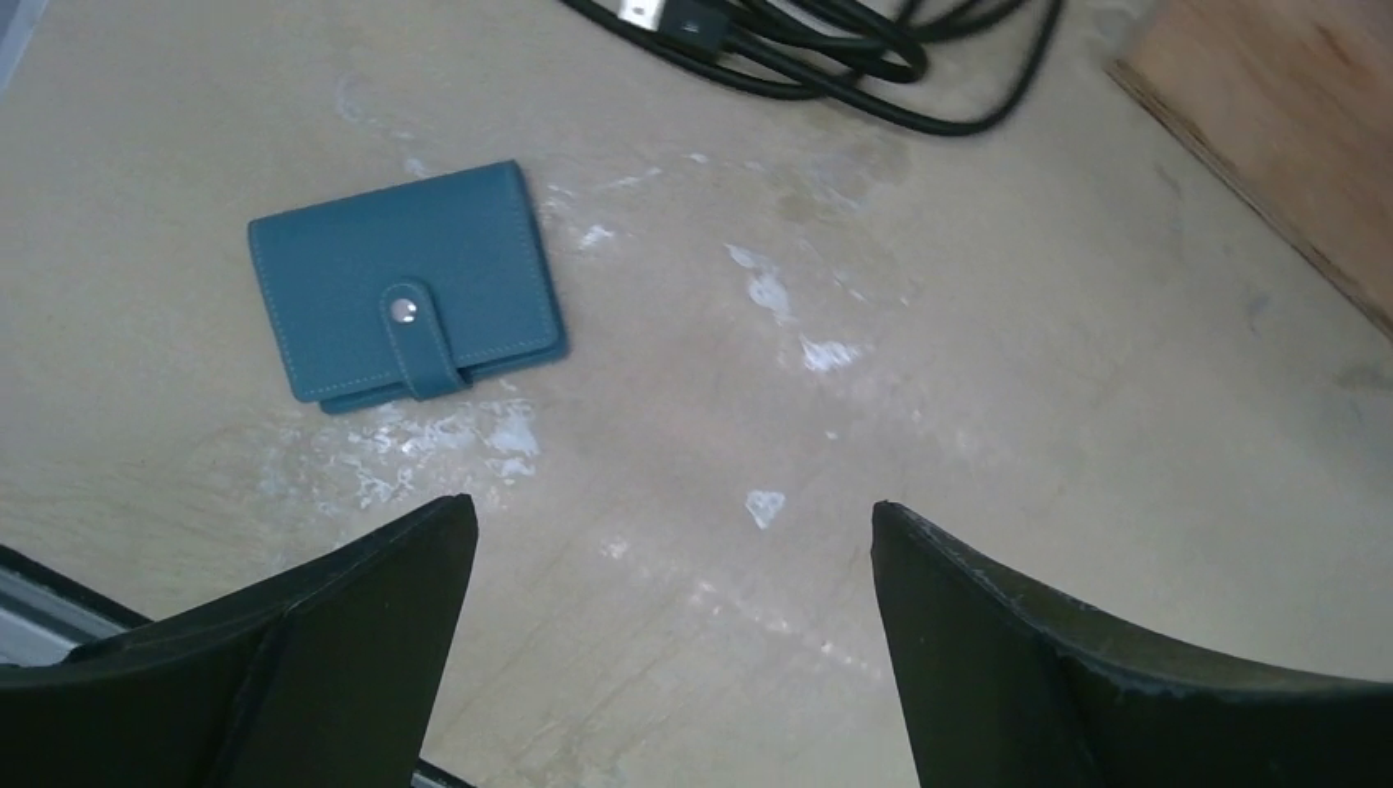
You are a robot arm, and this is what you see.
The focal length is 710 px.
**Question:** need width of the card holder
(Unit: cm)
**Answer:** 10.6 centimetres.

